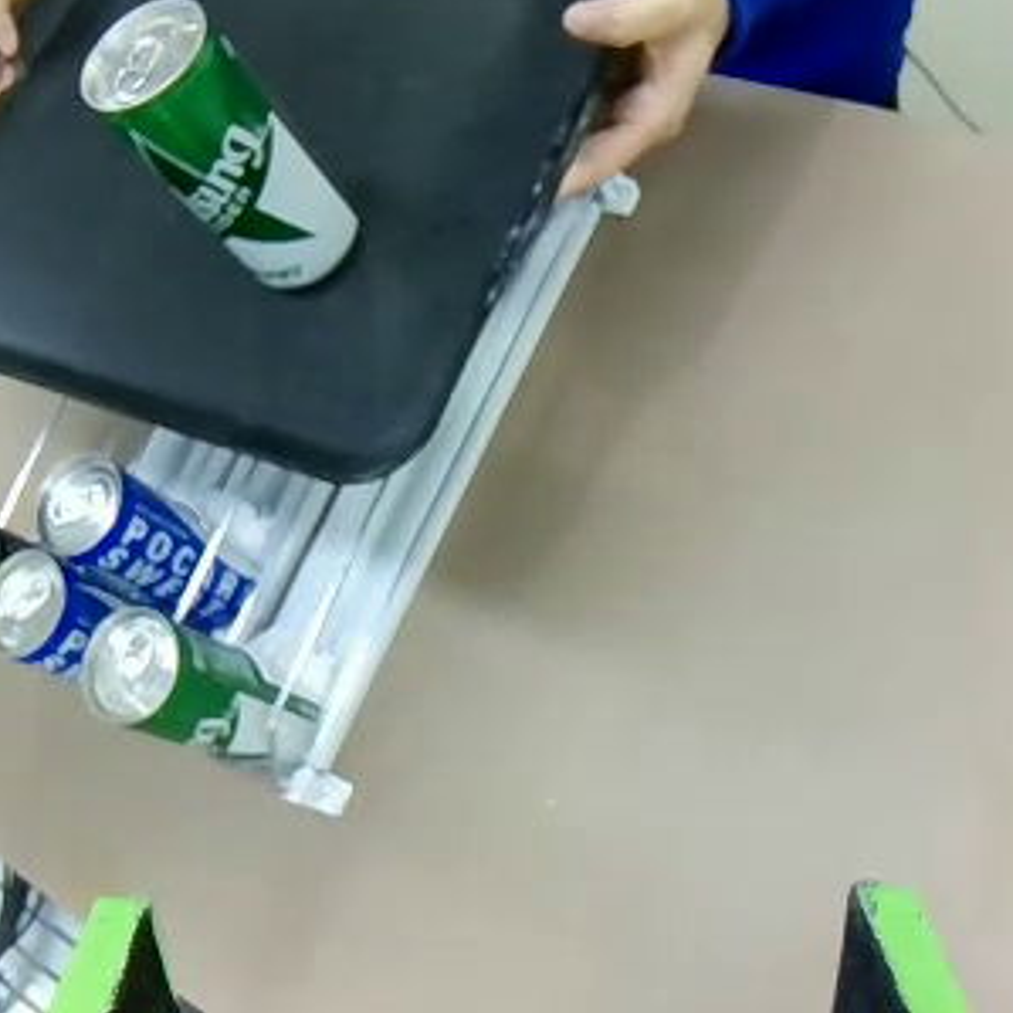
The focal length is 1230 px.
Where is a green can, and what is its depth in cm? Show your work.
Location: (160, 679)
Edges: (173, 741), (204, 637)
Size in the image = √((204 − 173)² + (741 − 637)²) = 109 px
Real size ≈ 4.8 cm
Distance = focal length × real size ÷ size in the image = 1230 × 4.8 ÷ 109 = 54.2 cm
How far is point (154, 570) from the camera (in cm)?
57.5
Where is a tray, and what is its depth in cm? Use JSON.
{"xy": [401, 28], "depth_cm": 55.6}
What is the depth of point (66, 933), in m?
0.803
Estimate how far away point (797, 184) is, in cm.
64.2
